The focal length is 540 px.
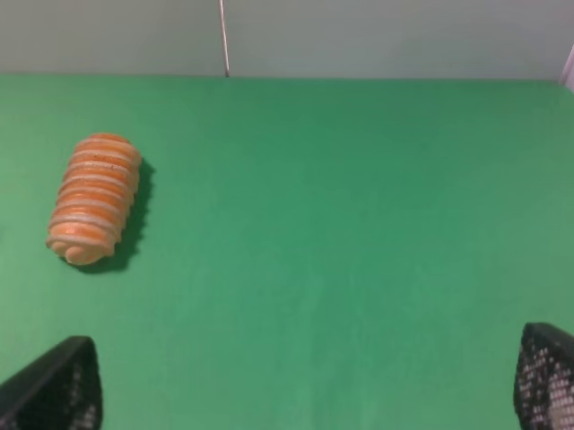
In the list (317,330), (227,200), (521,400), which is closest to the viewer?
(521,400)

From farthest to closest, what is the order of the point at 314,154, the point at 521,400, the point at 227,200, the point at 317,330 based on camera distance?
the point at 314,154 → the point at 227,200 → the point at 317,330 → the point at 521,400

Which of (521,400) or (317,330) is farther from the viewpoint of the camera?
(317,330)

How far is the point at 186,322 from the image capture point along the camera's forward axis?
42.4 cm

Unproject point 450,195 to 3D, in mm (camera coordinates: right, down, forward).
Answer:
(161, -23, 526)

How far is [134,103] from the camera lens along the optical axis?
63.7cm

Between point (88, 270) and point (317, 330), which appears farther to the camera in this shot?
point (88, 270)

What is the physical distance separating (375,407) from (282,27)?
1.441 feet

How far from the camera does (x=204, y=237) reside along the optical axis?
0.486 meters

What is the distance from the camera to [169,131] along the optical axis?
0.601 meters

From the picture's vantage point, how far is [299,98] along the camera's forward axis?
648mm

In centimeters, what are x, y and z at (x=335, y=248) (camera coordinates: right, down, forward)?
(4.5, 2.6, 47.7)

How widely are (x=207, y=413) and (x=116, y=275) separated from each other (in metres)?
0.149

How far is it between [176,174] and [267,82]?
196 millimetres

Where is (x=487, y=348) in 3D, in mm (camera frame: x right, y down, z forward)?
(151, 97, 408)

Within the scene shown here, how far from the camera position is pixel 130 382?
38.8cm

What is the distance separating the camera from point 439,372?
0.393 m

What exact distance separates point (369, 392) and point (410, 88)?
0.409m

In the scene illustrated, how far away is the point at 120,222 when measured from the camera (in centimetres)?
47.1

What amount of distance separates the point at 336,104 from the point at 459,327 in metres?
0.318

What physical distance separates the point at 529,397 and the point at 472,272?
0.366 m

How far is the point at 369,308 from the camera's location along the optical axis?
0.432 meters

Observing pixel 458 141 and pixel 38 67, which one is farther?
pixel 38 67
